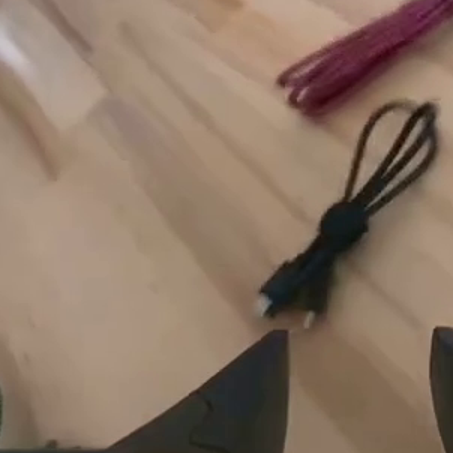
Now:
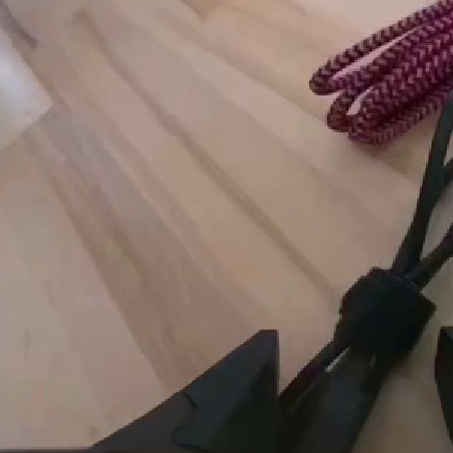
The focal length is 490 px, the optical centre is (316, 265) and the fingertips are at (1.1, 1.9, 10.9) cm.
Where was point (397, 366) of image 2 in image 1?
[340, 252]
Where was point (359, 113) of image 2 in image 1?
[304, 99]
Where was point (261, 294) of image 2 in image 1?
[259, 214]
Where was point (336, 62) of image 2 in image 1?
[291, 68]
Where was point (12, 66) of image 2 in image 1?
[73, 65]
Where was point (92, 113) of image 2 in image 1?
[137, 98]
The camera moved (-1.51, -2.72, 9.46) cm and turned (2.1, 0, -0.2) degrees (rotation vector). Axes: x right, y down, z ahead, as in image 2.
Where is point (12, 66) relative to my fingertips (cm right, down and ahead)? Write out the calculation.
Match in image 1: (73, 65)
Lens distortion: small
Without the rotation = (73, 65) rotated by (-2.1, 0, 0.2) degrees = (77, 85)
Disparity in x = 77 - 12 = 65 px
Pixels from centre = 77 - 316 = -239 px
Depth = (focal length * move right - pixels from centre * move ahead) / disparity = (490 * (-1.51) - (-239) * 9.46) / 65 = (-739.9 - (-2260.94)) / 65 = 1521.04 / 65 = 23.4 cm
Right of the camera ≈ -14.7 cm
Down from the camera ≈ -9.6 cm
From the fingertips = (right, down, depth) - fingertips = (-14.7, -9.6, 23.4) - (1.1, 1.9, 10.9) = (-15.8, -11.5, 12.5) cm
Would closing now pinch that exact spot? no
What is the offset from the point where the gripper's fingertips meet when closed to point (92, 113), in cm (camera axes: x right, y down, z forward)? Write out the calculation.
Match in image 1: (137, 98)
Lens distortion: small
Without the rotation = (137, 98) rotated by (-2.1, 0, 0.2) degrees = (140, 117)
Disparity in x = 140 - 92 = 48 px
Pixels from centre = 140 - 316 = -176 px
Depth = (focal length * move right - pixels from centre * move ahead) / disparity = (490 * (-1.51) - (-176) * 9.46) / 48 = (-739.9 - (-1664.96)) / 48 = 925.06 / 48 = 19.3 cm
Right of the camera = (x - centre x) * depth / focal length = (92 - 316) * 19.3 / 490 = -8.8 cm
Down from the camera = (y - centre y) * depth / focal length = (113 - 265) * 19.3 / 490 = -6.0 cm
From the fingertips = (right, down, depth) - fingertips = (-8.8, -6.0, 19.3) - (1.1, 1.9, 10.9) = (-9.9, -7.9, 8.4) cm
Would closing now pinch that exact spot? no
